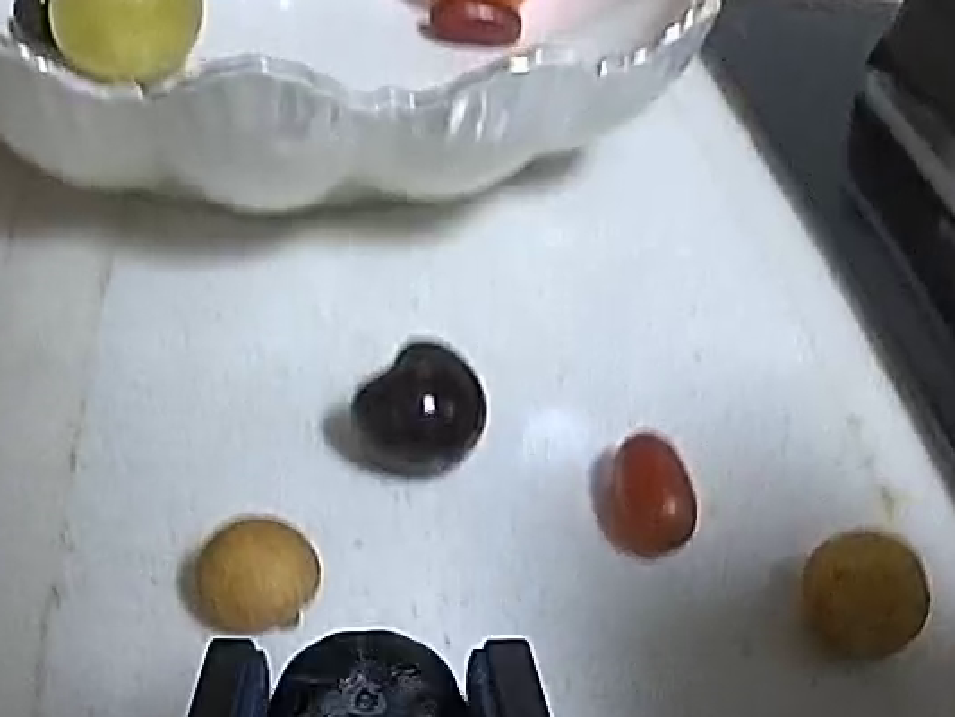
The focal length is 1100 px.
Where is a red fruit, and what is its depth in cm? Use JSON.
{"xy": [645, 490], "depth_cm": 22.4}
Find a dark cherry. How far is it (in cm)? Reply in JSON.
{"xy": [414, 409], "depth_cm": 22.8}
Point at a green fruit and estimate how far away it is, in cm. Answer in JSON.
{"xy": [124, 4], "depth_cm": 31.2}
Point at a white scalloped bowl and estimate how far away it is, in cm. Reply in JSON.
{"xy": [307, 138], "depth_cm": 24.2}
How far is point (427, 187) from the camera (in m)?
0.278
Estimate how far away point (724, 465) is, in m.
0.247
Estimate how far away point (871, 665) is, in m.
0.207
